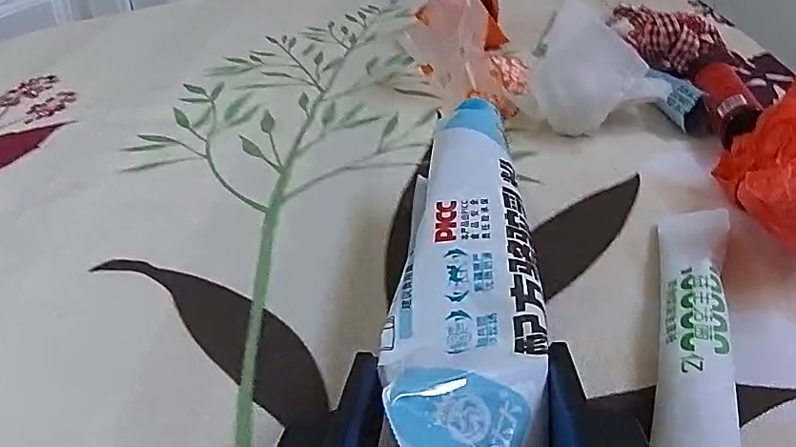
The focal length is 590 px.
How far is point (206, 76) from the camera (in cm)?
30.4
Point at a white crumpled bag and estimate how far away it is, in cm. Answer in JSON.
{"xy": [585, 75], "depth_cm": 21.4}
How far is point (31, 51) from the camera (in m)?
0.413
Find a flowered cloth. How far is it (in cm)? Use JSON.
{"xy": [4, 252], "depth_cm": 18.0}
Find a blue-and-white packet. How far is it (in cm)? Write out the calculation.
Location: (471, 290)
Opposite edges: (378, 352), (548, 347)
Size in the image = √((548 - 378)² + (352 - 347)²) = 170 px
True size ≈ 3.4 cm
Depth = focal length × true size / size in the image = 590 × 3.4 / 170 = 11.8 cm
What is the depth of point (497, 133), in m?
0.163
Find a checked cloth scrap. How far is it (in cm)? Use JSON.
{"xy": [671, 28], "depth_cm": 26.5}
